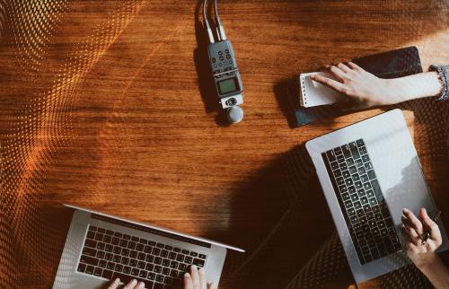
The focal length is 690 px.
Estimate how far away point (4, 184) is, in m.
1.624
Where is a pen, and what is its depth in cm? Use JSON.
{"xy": [427, 231], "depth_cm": 155.9}
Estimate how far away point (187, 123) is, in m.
1.612
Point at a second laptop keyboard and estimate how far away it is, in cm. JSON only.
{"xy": [362, 201], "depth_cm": 157.2}
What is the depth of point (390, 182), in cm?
156.9
